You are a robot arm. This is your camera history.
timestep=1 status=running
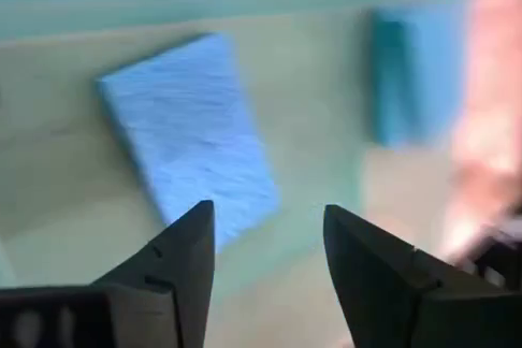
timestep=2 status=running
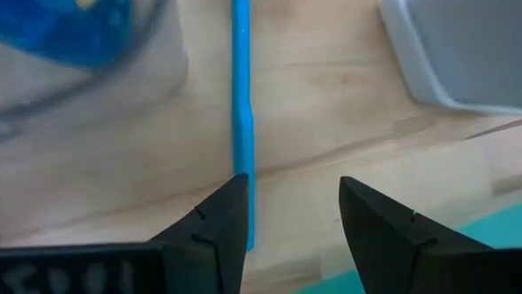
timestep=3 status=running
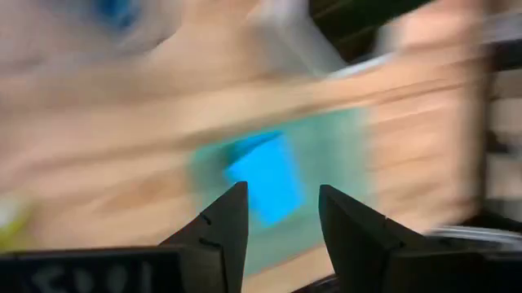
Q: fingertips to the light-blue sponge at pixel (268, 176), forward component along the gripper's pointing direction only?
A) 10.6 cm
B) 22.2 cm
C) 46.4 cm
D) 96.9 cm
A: B) 22.2 cm
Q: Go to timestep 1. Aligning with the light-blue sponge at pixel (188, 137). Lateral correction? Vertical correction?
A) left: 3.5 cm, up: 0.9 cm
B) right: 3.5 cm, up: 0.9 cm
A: A) left: 3.5 cm, up: 0.9 cm
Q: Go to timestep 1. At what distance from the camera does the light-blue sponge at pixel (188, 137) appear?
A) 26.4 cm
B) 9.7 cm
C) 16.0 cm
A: C) 16.0 cm
